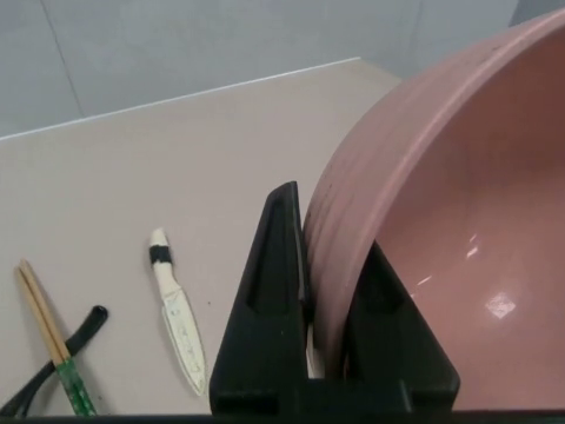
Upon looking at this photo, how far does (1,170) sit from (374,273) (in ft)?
2.116

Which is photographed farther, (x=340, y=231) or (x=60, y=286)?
(x=60, y=286)

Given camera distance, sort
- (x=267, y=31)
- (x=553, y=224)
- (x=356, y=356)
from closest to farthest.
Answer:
(x=356, y=356) < (x=553, y=224) < (x=267, y=31)

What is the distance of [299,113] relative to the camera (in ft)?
2.396

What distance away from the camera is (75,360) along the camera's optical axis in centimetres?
34.4

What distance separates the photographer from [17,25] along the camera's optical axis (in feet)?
1.733

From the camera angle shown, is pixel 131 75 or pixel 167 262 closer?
pixel 167 262

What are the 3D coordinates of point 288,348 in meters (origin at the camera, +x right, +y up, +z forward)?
(0.001, -0.024, 0.067)

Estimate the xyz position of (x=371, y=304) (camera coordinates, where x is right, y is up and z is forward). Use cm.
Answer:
(1.8, -1.9, 7.7)

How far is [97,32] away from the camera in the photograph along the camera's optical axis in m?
0.585

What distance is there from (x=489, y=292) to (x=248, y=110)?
62.9cm

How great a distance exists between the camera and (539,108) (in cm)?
12.8

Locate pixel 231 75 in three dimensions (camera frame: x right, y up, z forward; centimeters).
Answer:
(-10.3, 26.8, 76.0)

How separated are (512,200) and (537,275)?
0.032 meters

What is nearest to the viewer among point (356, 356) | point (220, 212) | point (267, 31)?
point (356, 356)

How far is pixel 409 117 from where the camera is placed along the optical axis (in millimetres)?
78

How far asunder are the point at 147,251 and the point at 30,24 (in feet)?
1.234

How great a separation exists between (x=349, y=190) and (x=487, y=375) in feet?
0.371

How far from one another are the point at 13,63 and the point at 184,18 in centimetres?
26.5

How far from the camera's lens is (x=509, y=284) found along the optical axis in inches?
6.16

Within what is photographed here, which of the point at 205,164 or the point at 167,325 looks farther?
the point at 205,164

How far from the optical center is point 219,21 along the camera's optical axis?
0.676 meters

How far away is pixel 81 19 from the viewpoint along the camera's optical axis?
0.564 m
